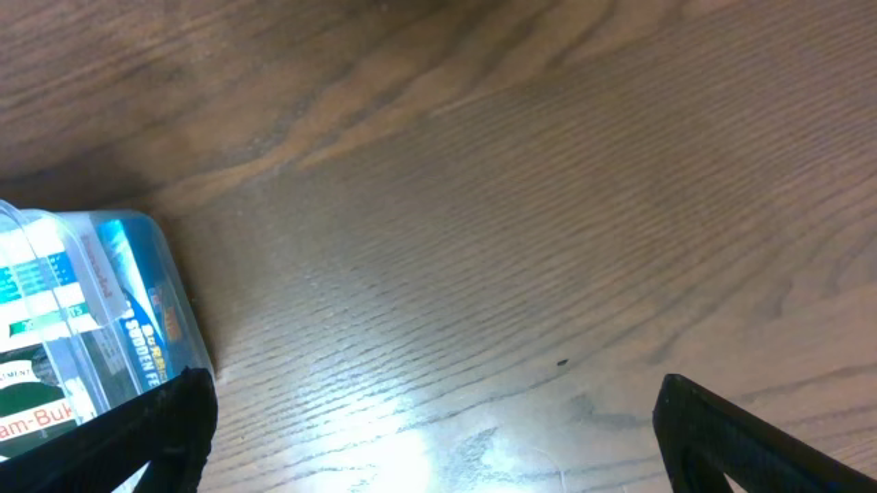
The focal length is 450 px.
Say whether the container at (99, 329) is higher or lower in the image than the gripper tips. The container at (99, 329) is higher in the image.
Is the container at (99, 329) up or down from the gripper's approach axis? The gripper should go down.
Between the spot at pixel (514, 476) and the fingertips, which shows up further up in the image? In the image, the fingertips appear further up.
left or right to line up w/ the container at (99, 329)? For the container at (99, 329), it's left.
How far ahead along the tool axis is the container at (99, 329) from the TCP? About 8.8 cm.
